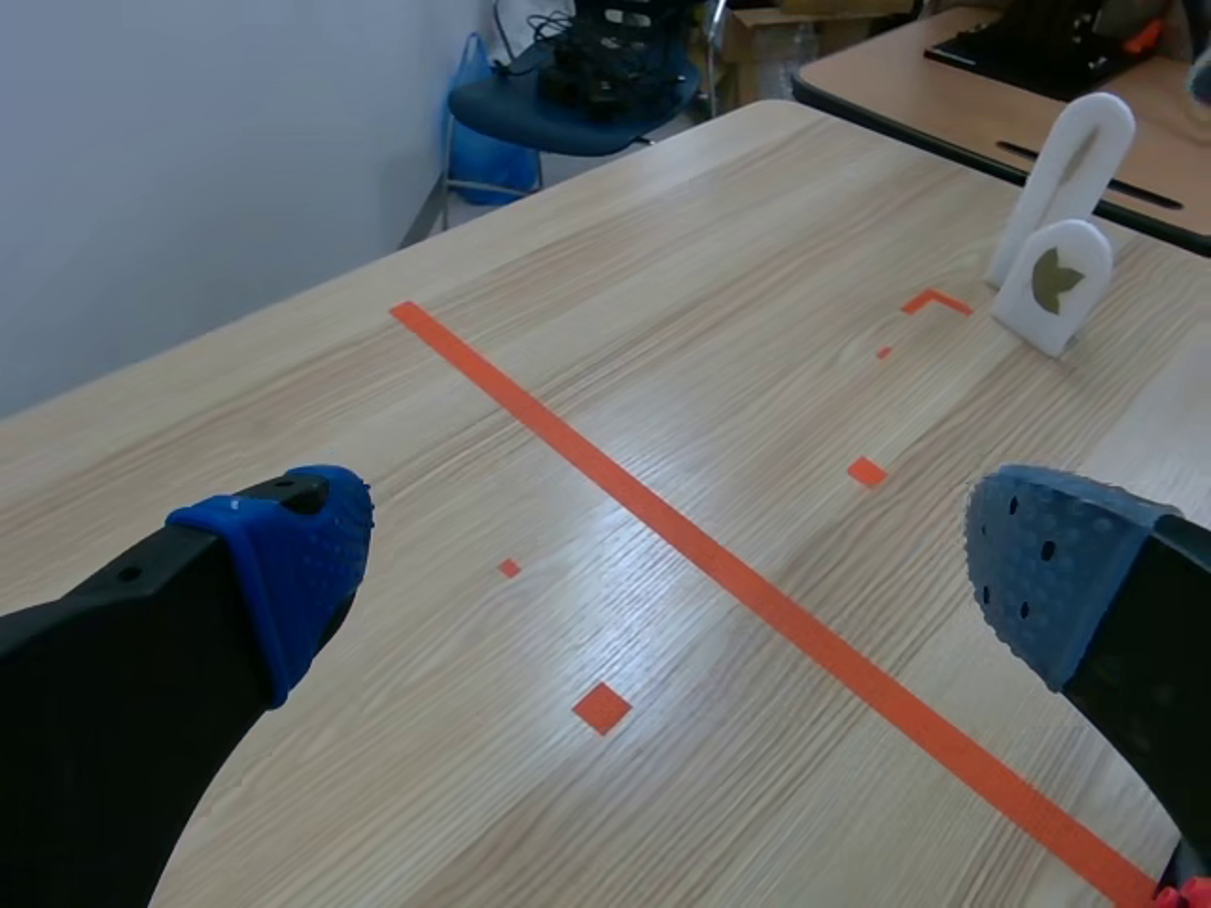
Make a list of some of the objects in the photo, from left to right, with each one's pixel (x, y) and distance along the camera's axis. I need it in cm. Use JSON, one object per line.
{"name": "blue plastic bag", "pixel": [477, 157], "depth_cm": 191.8}
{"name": "dark blue chair", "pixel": [509, 108], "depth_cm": 151.9}
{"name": "cardboard box", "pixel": [767, 34], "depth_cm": 207.4}
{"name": "red tape strip", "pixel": [1007, 791], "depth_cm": 31.9}
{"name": "white plastic stand", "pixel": [1064, 267], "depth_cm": 49.3}
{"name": "white plastic stand", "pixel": [1090, 139], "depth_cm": 48.7}
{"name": "black metal base", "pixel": [1096, 61], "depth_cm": 88.9}

